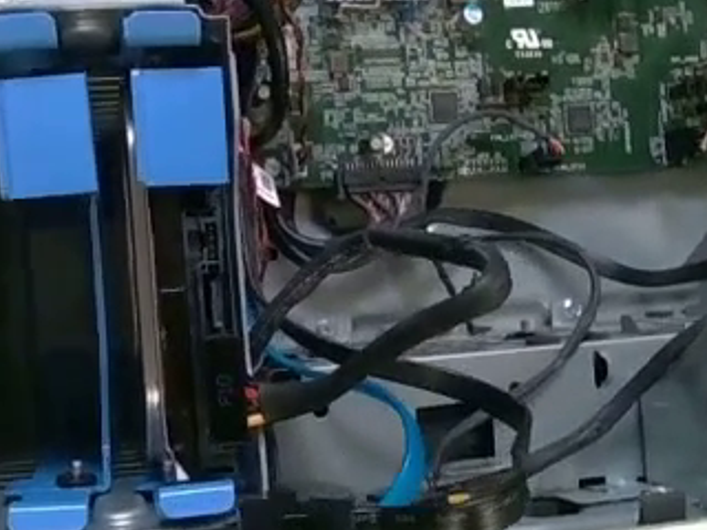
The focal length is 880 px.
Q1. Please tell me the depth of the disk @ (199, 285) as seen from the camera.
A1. 19.5 cm

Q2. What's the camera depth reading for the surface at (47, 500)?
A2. 17.9 cm

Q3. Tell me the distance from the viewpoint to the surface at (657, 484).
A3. 27.8 cm

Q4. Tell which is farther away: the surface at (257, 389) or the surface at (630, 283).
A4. the surface at (630, 283)

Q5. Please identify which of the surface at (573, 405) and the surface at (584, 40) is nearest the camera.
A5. the surface at (573, 405)

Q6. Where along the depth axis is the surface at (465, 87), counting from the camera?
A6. 35.9 cm

